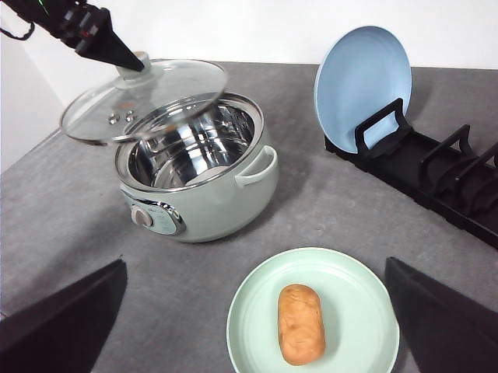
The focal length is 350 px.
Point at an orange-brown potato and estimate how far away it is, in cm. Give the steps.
Pixel: (301, 324)
Edge pixels: (278, 326), (322, 322)
Span in the image = √((322 − 278)² + (326 − 322)²) = 44 px
Actual span ≈ 4.9 cm
Depth = focal length × actual span ÷ span in the image = 350 × 4.9 ÷ 44 = 39.0 cm
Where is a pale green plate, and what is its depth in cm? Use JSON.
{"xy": [257, 310], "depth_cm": 45.5}
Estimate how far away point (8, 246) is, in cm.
66.0
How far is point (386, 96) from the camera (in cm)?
60.9
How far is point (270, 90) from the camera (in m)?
0.841
